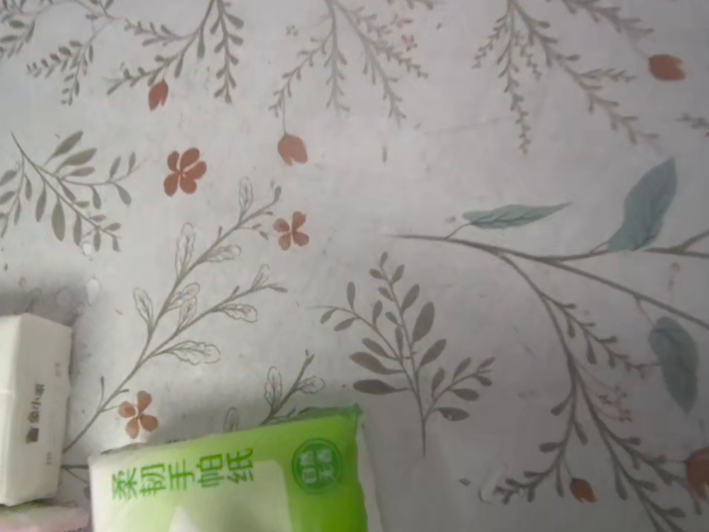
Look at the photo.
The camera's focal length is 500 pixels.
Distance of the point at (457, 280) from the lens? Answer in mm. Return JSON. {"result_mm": 155}
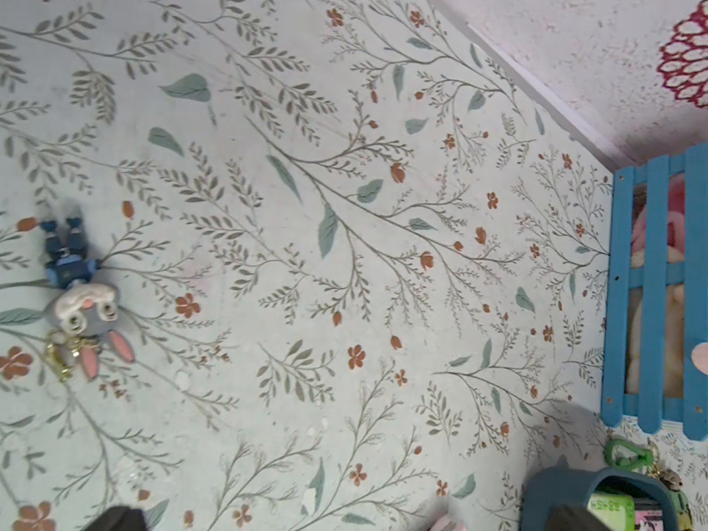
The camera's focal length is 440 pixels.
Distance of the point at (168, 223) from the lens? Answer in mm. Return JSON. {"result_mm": 283}
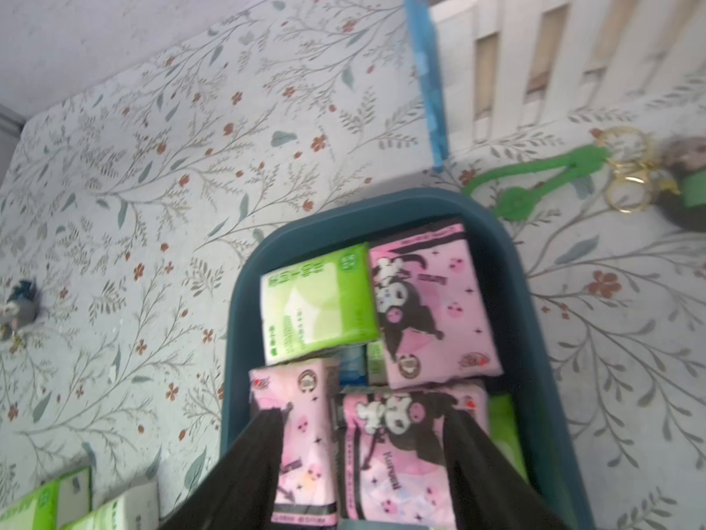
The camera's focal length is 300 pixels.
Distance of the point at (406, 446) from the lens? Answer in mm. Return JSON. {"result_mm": 134}
